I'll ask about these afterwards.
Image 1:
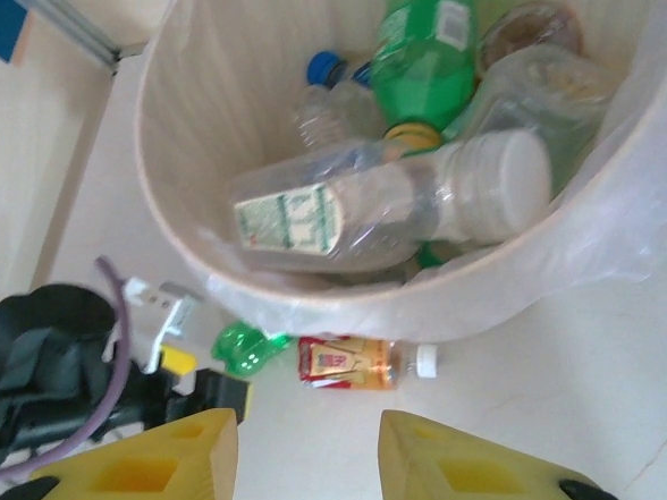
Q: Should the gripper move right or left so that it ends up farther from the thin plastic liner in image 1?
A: Right.
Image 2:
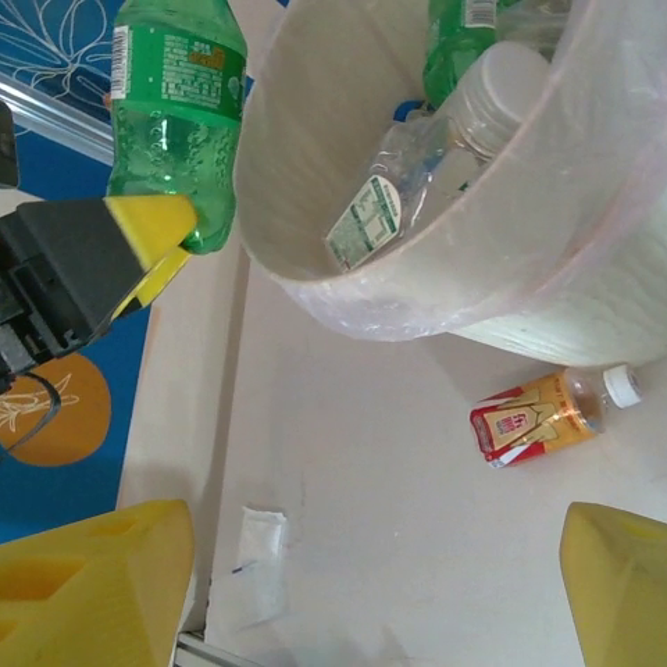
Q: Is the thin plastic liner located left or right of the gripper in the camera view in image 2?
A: Right.
